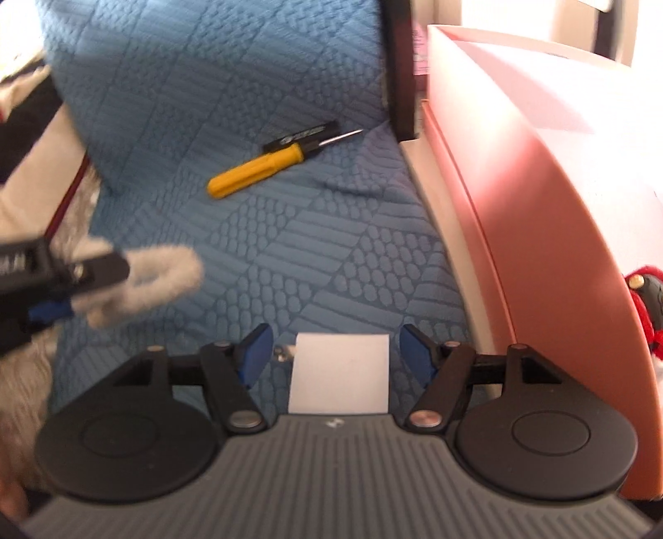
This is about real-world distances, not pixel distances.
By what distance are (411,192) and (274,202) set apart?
12.0cm

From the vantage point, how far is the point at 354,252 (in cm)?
23.1

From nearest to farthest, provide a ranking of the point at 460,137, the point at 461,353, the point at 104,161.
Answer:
1. the point at 461,353
2. the point at 460,137
3. the point at 104,161

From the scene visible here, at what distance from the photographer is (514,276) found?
0.502 ft

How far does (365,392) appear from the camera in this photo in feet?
0.366

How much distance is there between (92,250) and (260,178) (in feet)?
0.588

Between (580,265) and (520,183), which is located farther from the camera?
(520,183)

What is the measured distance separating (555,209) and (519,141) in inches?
1.71

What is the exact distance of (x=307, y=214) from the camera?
0.257m

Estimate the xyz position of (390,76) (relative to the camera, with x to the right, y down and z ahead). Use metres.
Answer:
(0.054, -0.180, 0.267)

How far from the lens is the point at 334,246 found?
236 millimetres

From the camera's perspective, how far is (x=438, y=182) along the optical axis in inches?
10.60

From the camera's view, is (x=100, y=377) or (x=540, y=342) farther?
(x=100, y=377)

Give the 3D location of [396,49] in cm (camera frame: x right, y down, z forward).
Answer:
(5.7, -19.4, 23.8)

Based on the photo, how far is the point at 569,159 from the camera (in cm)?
26.4

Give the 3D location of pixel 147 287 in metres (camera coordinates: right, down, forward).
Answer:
(-0.123, 0.020, 0.174)

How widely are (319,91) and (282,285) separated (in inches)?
7.76

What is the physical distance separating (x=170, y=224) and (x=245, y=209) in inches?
3.23

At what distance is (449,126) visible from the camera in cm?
23.1

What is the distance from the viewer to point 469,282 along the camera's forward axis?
211mm

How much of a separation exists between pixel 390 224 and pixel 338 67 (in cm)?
16.5

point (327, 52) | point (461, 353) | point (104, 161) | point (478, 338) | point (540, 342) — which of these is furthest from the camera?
point (104, 161)
